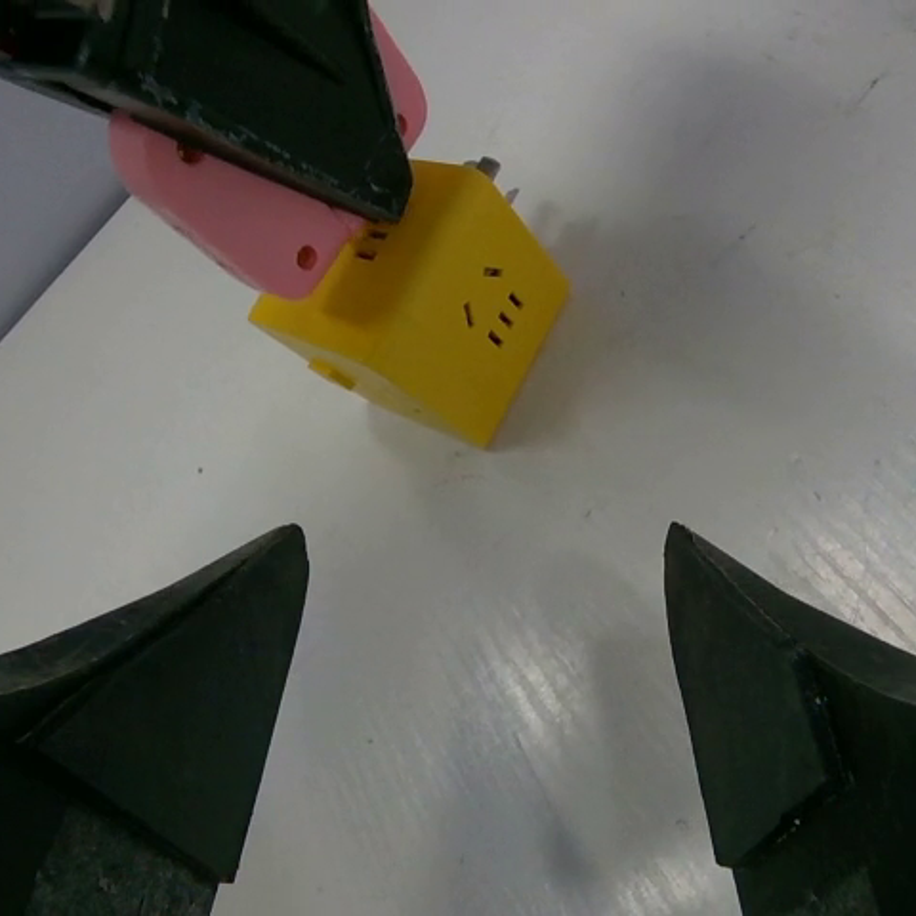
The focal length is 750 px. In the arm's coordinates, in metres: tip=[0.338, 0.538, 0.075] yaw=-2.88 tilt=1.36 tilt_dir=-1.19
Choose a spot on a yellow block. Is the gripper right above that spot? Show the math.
Yellow block: at (430, 315)
Going straight down, the gripper lands at: (595, 612)
Gap right in the picture ≈ -0.022 m
Gap up in the picture ≈ 0.069 m
Picture right, in the arm's axes = (cos(yaw), sin(yaw)) = (cos(-2.88), sin(-2.88)) = (-0.966, -0.259)
Picture up, in the arm's axes = (-sin(yaw), cos(yaw)) = (0.259, -0.966)
Move = gap right · picture right + gap up · picture up = -0.022 · (-0.966, -0.259) + 0.069 · (0.259, -0.966) = (0.039, -0.061) m
New position = tip + move = (0.338, 0.538) + (0.039, -0.061) = (0.377, 0.477) m
Distance to move = √(0.039² + (-0.061)²) = 0.072 m
Lined up (within 0.02 m)? 0.072 ≥ 0.02, so no
